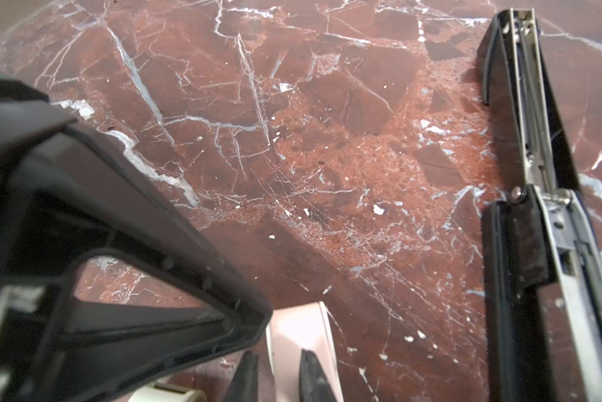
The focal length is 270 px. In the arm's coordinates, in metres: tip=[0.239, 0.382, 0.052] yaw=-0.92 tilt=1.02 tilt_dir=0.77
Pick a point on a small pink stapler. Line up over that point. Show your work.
Small pink stapler: at (300, 324)
Going straight down, the gripper lands at: (276, 365)
Error right in the picture ≈ 0.009 m
Error up in the picture ≈ 0.013 m
Picture right, in the arm's axes = (cos(yaw), sin(yaw)) = (cos(-0.92), sin(-0.92)) = (0.606, -0.796)
Picture up, in the arm's axes = (-sin(yaw), cos(yaw)) = (0.796, 0.606)
Move = error right × picture right + error up × picture up = 0.009 × (0.606, -0.796) + 0.013 × (0.796, 0.606) = (0.016, 0.001) m
Target = tip + move = (0.239, 0.382) + (0.016, 0.001) = (0.255, 0.383) m
Length of the move = √(0.016² + 0.001²) = 0.016 m
Lined up before the move (within 0.02 m)? 0.016 < 0.02, so yes
